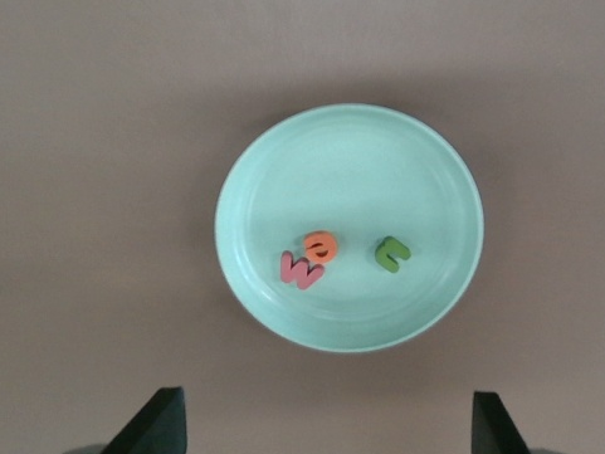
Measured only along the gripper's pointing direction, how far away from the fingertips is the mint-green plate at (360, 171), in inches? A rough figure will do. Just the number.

8

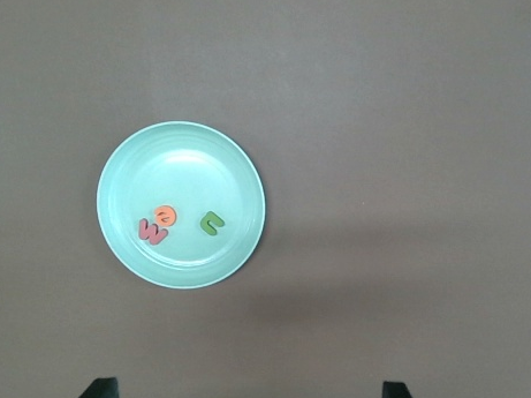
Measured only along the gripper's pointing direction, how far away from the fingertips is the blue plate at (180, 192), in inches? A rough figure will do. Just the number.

15

